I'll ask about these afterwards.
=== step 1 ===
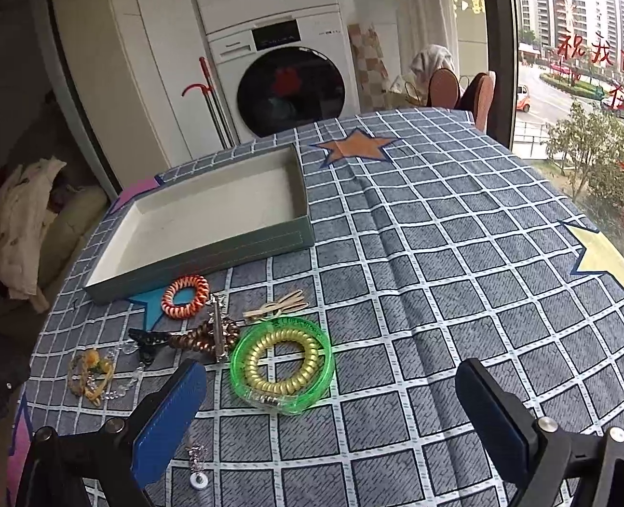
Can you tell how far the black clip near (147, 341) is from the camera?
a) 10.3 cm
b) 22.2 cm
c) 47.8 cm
b)
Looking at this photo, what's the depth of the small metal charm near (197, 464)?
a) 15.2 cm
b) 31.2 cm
a)
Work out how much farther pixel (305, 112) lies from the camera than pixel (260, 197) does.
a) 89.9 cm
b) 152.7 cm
a)
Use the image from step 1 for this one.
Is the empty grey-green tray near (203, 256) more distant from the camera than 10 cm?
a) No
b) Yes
b)
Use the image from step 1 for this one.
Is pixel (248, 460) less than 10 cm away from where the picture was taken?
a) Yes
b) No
b)
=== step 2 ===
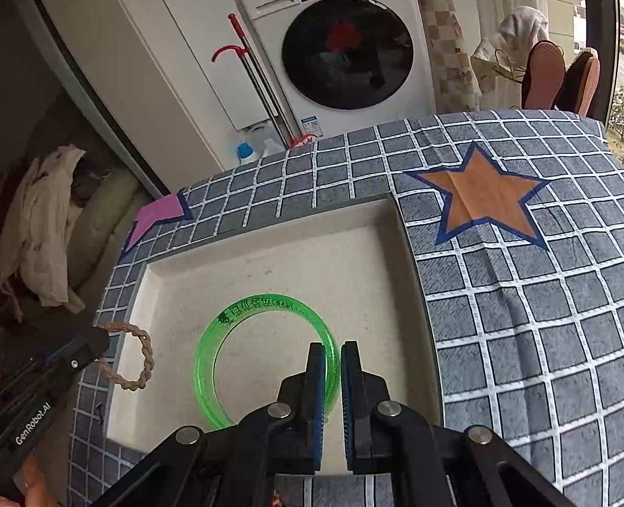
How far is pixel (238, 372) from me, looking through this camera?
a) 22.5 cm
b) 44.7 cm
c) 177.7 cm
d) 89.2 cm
a)
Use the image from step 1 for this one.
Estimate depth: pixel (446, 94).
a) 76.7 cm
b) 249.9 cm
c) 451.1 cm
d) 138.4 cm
a)
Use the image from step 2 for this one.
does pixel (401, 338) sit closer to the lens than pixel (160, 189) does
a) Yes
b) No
a)
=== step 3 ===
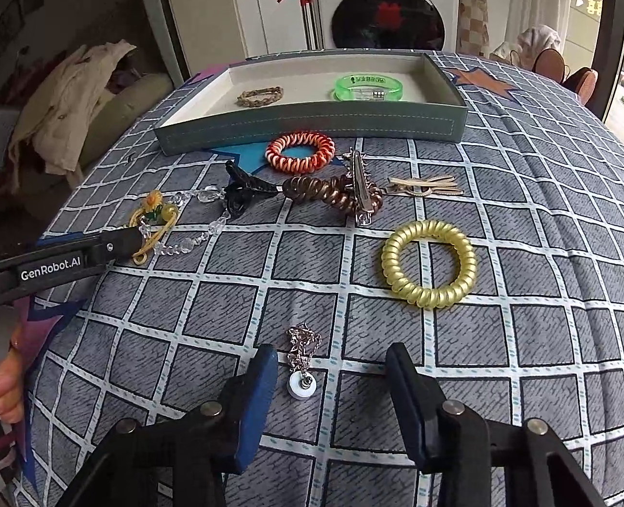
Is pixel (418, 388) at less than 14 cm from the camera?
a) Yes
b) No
a)
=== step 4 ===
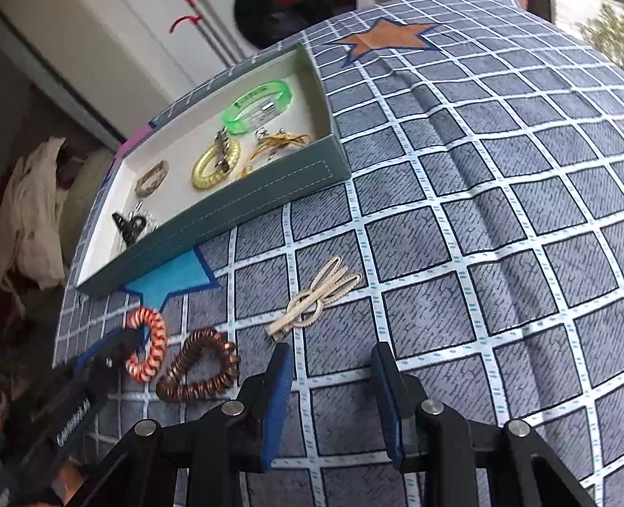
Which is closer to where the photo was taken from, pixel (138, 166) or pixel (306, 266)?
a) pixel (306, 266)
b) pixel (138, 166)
a)
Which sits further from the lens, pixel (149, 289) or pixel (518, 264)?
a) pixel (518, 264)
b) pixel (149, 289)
b)
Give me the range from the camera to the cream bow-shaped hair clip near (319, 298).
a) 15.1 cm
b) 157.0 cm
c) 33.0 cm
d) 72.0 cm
a)
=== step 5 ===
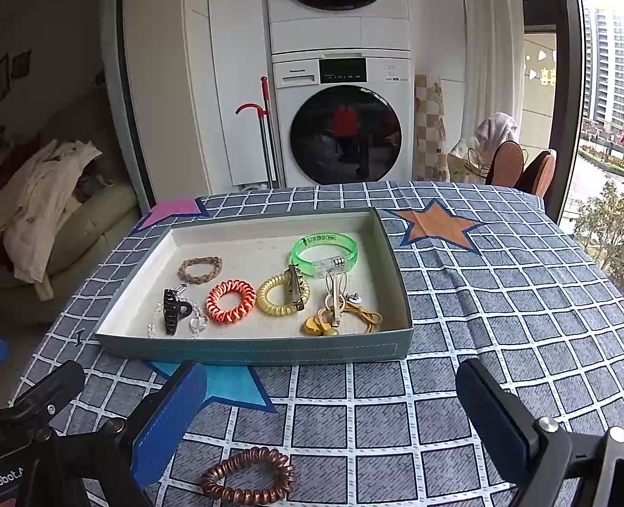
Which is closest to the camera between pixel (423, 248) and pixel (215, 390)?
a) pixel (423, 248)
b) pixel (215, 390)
b)
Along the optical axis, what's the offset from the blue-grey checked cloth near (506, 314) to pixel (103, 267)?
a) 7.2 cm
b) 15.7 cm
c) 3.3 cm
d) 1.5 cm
b)
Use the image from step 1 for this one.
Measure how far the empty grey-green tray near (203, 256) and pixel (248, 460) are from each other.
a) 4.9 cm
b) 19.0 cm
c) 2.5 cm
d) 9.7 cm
b)
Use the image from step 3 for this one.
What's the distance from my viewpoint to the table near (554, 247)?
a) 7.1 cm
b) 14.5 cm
b)
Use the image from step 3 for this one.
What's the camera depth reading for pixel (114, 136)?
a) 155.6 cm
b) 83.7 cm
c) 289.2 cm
b)
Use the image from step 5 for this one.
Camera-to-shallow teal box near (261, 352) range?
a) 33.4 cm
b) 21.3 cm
b)
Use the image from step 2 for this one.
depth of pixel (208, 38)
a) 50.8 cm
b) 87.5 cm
b)
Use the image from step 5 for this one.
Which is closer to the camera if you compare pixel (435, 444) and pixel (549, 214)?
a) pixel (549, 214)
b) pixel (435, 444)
b)
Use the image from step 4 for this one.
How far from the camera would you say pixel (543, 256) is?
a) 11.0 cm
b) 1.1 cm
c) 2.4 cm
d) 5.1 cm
a)
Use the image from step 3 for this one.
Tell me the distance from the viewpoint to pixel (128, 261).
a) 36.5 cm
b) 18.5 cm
b)
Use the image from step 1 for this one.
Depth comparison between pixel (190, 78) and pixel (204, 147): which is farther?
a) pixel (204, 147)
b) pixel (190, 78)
a)
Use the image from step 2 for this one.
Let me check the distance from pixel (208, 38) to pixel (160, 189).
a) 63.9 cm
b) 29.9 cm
a)
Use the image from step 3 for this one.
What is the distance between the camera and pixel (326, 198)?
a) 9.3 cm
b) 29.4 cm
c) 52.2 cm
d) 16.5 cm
d)
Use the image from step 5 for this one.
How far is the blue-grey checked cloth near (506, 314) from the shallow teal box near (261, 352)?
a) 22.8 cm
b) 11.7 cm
a)
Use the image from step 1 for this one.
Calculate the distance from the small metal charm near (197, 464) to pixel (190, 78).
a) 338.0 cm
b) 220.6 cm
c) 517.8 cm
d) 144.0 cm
d)
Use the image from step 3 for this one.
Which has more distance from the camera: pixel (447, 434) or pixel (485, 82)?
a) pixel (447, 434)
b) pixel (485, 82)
b)
